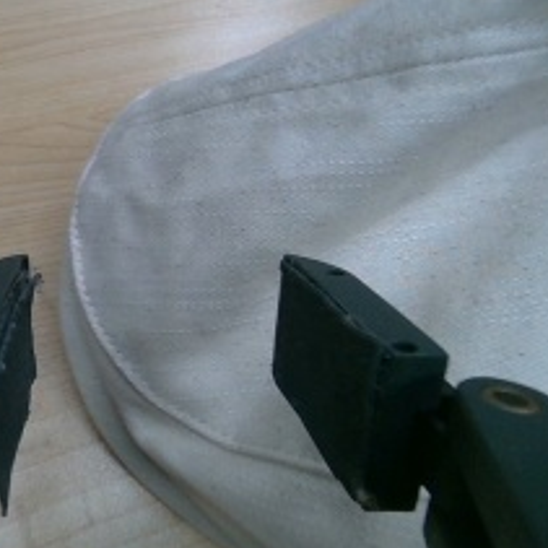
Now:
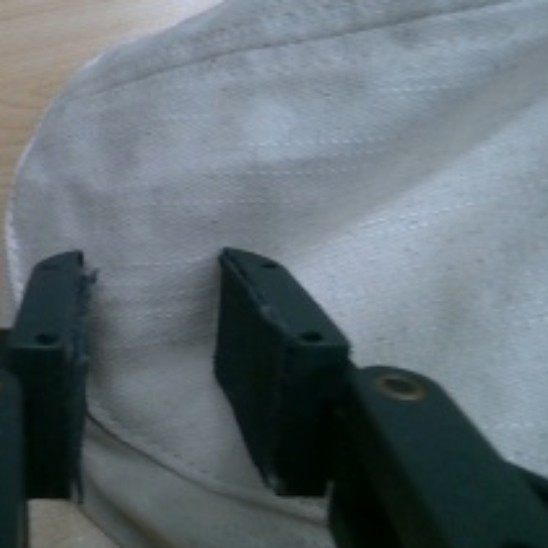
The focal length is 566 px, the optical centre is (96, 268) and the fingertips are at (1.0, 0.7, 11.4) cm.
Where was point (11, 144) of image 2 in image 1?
[72, 160]
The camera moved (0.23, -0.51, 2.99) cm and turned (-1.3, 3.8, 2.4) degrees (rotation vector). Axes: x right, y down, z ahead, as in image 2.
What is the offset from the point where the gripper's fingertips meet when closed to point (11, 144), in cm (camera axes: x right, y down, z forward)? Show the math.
Match in image 1: (72, 160)
Lens distortion: small
Without the rotation = (72, 160) rotated by (1.3, -3.8, -2.4) degrees = (29, 148)
Disparity in x = 29 - 11 = 18 px
Pixels from centre = 29 - 96 = -67 px
Depth = (focal length * move right - pixels from centre * move ahead) / disparity = (566 * 0.23 - (-67) * 2.99) / 18 = (130.18 - (-200.33)) / 18 = 330.51 / 18 = 18.4 cm
Right of the camera = (x - centre x) * depth / focal length = (11 - 96) * 18.4 / 566 = -2.8 cm
Down from the camera = (y - centre y) * depth / focal length = (144 - 268) * 18.4 / 566 = -4.0 cm
Offset = (right, down, depth) - fingertips = (-2.8, -4.0, 18.4) - (1.0, 0.7, 11.4) = (-3.8, -4.7, 7.0) cm
Between the fingers? no
